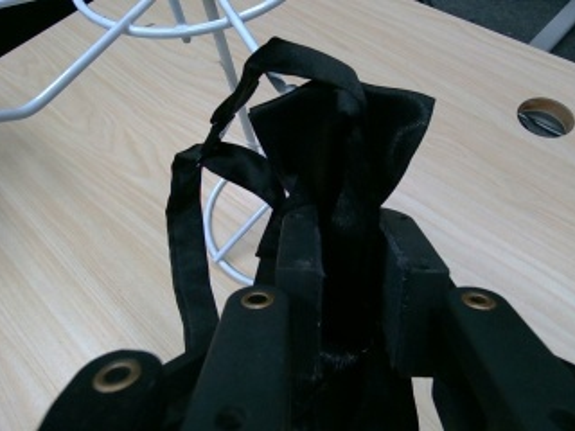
### What distance is there between the spot at (150, 173) and the black cloth pouch near (353, 162) (millimeters)?
320

### I'm checking: the black cloth pouch near (353, 162) further than 40 millimetres from the camera?
Yes.

### How far from the camera would you say the spot at (114, 246) is (millimeters)?
340

### What distance is the spot at (439, 236) from the camera at (millimeters)?
304

### Give the depth of the spot at (176, 131) relative to the camera. Give it in millimeters.
393

### The spot at (150, 173) — depth (millimeters)?
373

